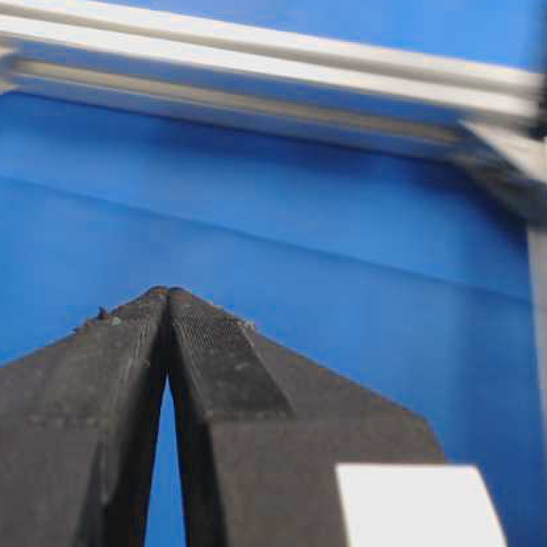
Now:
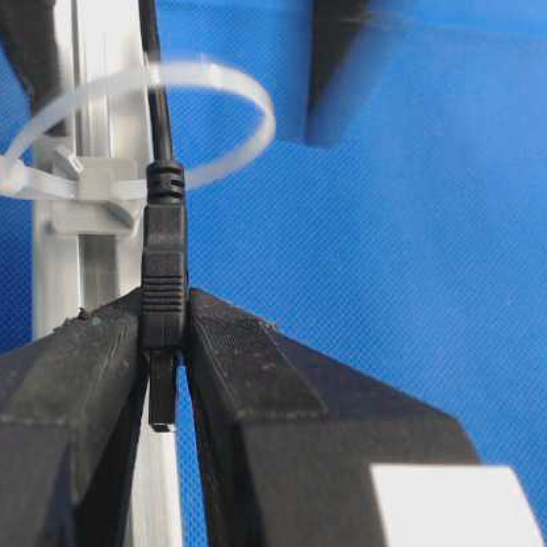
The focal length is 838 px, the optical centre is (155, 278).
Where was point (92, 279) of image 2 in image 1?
out of view
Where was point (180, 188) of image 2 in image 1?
out of view
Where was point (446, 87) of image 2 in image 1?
out of view
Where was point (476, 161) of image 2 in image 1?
out of view
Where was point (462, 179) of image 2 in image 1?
out of view
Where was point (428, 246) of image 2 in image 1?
out of view
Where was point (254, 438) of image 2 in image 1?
on the gripper
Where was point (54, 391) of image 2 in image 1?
on the gripper
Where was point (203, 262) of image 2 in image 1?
out of view
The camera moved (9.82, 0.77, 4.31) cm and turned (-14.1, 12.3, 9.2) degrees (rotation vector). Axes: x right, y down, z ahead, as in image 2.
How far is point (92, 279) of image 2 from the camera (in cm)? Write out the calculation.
In image 1: out of view, so can't triangulate
Depth by eye ~ 18.6 cm
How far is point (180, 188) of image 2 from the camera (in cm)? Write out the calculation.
In image 1: out of view, so can't triangulate
Depth by eye ~ 15.7 cm
